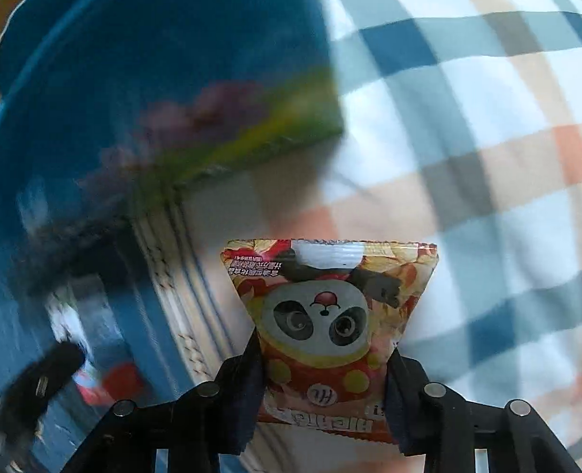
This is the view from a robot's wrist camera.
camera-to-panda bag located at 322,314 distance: 83 millimetres
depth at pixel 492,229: 110 millimetres
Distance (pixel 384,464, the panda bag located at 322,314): 121 millimetres
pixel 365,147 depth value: 123 millimetres
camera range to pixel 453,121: 113 millimetres
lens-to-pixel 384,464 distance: 123 millimetres
